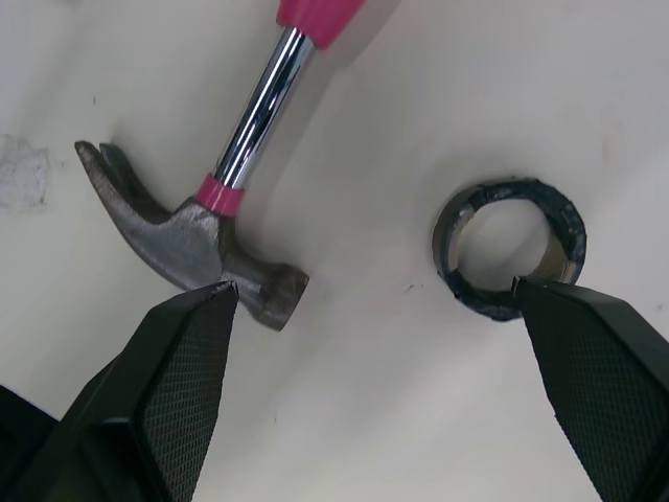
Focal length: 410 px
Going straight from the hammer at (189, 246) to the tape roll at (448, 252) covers 7.3 cm.
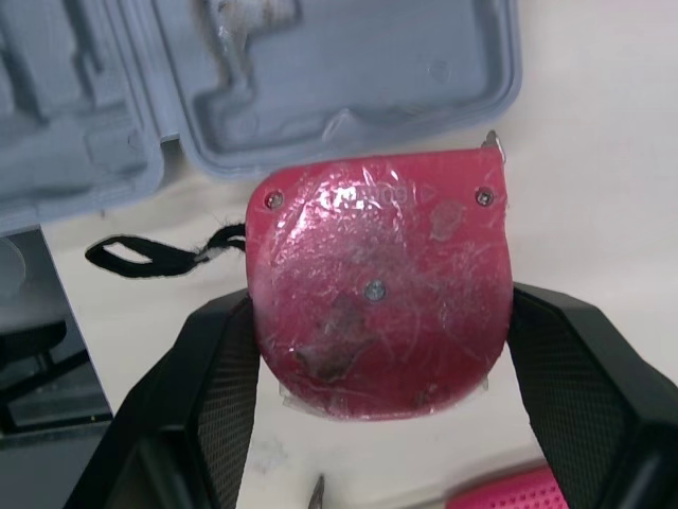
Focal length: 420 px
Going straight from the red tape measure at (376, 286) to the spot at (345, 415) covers 2.7 cm.
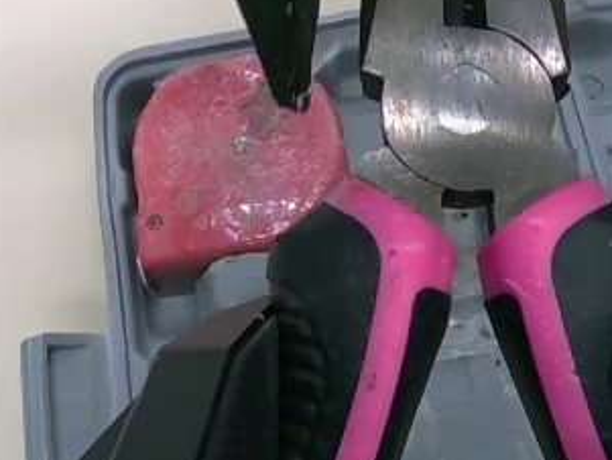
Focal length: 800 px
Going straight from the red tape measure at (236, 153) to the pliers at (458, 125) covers 12.9 cm.
